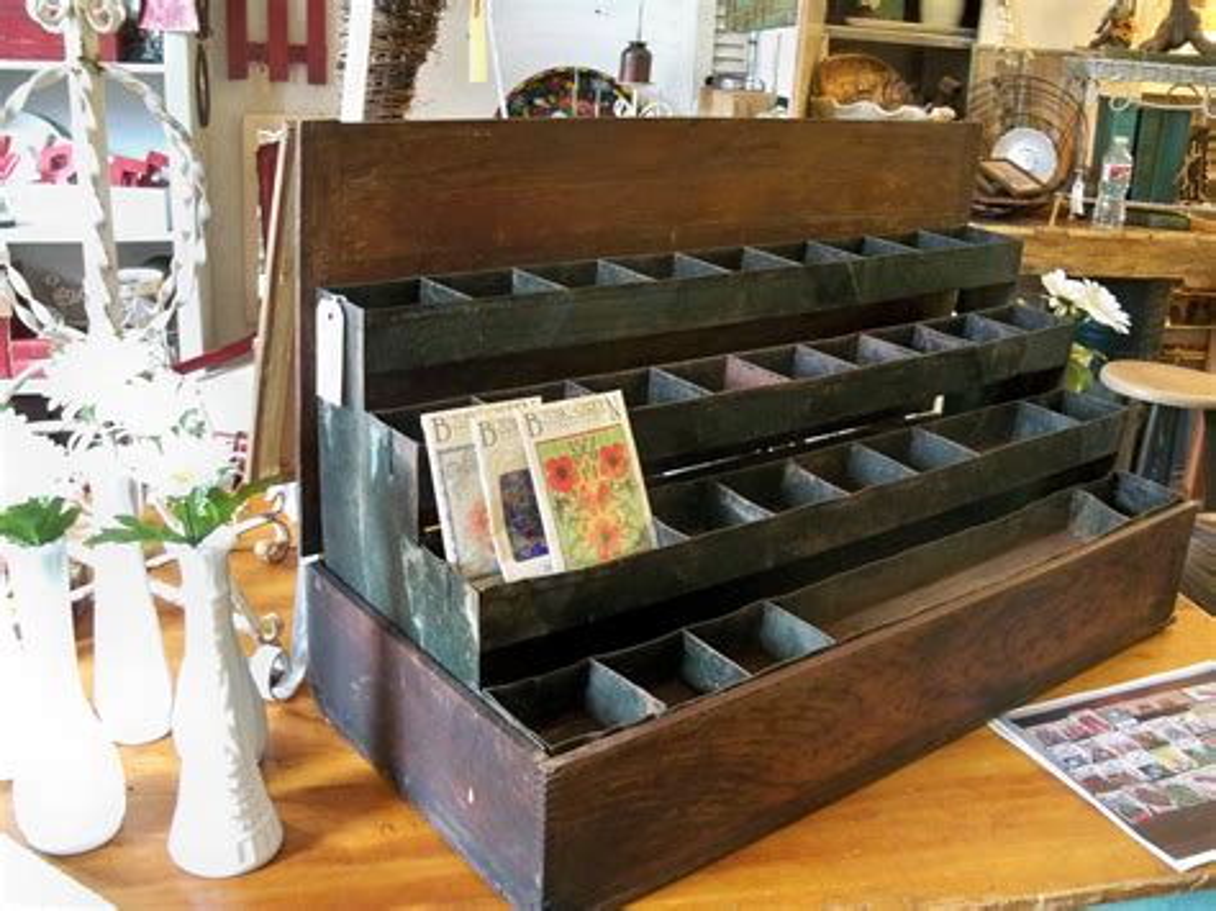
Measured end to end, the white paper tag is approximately 0.08 m.
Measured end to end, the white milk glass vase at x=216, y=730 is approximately 0.23 m.
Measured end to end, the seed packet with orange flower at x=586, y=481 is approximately 0.12 m.
